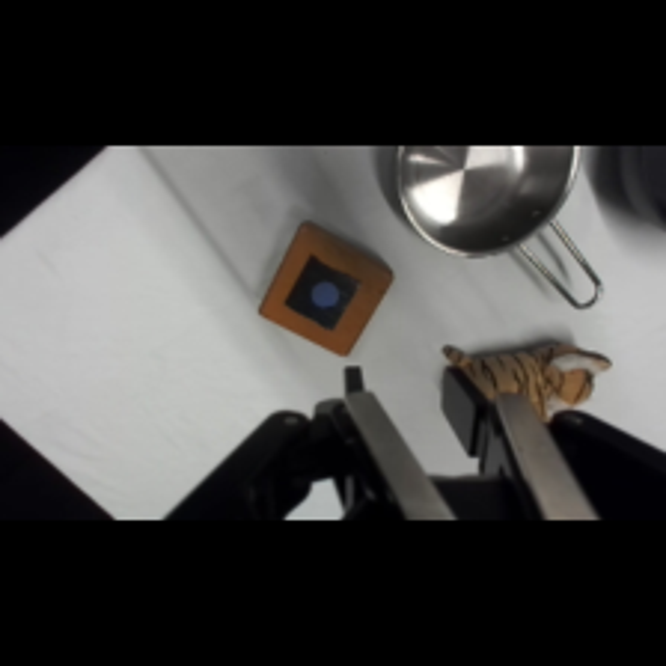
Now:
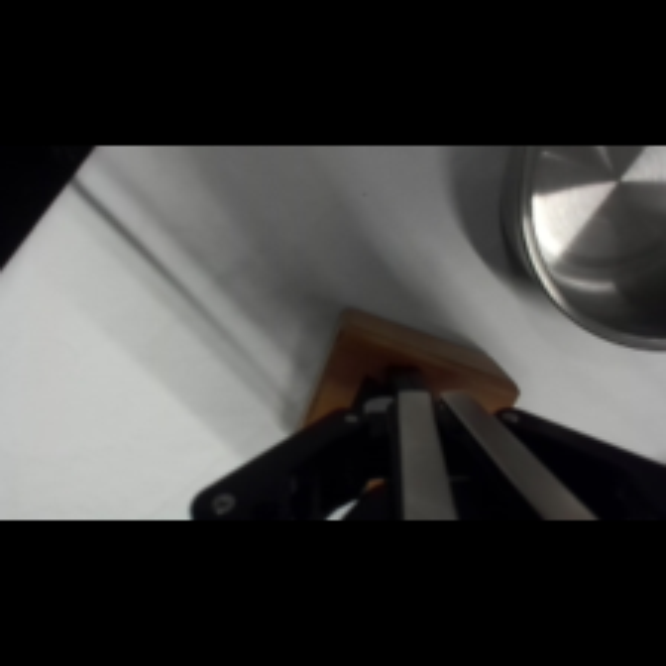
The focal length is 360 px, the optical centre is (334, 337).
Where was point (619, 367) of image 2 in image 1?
[459, 281]
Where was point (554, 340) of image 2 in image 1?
[424, 260]
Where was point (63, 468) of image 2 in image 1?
[105, 309]
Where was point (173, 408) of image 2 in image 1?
[188, 275]
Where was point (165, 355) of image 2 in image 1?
[188, 237]
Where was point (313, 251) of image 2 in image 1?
[290, 183]
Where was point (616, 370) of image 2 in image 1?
[458, 283]
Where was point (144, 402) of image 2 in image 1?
[169, 268]
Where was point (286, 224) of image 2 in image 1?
[276, 164]
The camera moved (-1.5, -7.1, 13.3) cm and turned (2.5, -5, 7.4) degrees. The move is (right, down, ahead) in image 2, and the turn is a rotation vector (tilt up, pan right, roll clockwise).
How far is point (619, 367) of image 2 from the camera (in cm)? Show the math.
Match in image 1: (459, 281)
Lens distortion: small
Corrected for the turn = (459, 281) rotated by (-2.5, 5, -7.4) degrees = (487, 277)
Parallax in x = 487 - 619 = -132 px
Pixels from centre = 487 - 334 = 153 px
Depth = (focal length × move right - pixels from centre × move ahead) / parallax = (360 × (-1.5) - 153 × 13.3) / (-132) = (-540 - 2034.9) / (-132) = -2574.9 / (-132) = 19.5 cm
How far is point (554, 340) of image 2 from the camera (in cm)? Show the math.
Match in image 1: (424, 260)
Lens distortion: small
Corrected for the turn = (424, 260) rotated by (-2.5, 5, -7.4) degrees = (447, 261)
Parallax in x = 447 - 554 = -107 px
Pixels from centre = 447 - 334 = 113 px
Depth = (focal length × move right - pixels from centre × move ahead) / parallax = (360 × (-1.5) - 113 × 13.3) / (-107) = (-540 - 1502.9) / (-107) = -2042.9 / (-107) = 19.1 cm
